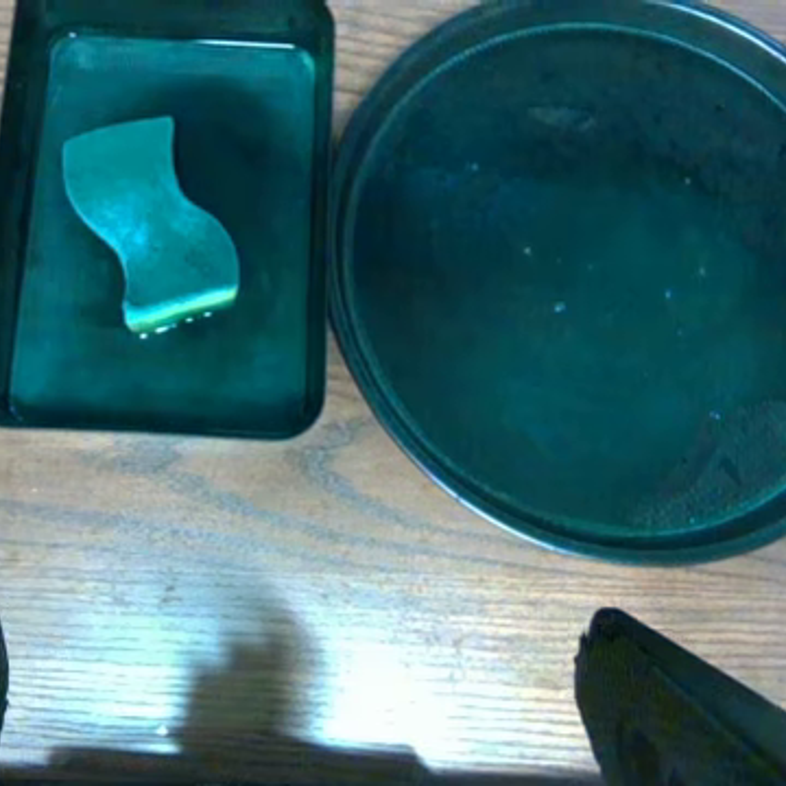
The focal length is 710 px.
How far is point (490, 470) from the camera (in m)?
0.404
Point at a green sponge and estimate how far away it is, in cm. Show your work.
Pixel: (169, 241)
Endpoints: (108, 127), (195, 318)
Size in pixels = sqrt((195 - 108)^2 + (318 - 127)^2) = 210 px
Actual size ≈ 12.0 cm
Depth = focal length * actual size / size in pixels = 710 * 12.0 / 210 = 40.6 cm
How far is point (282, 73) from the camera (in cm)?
44.5
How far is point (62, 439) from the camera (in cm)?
39.8
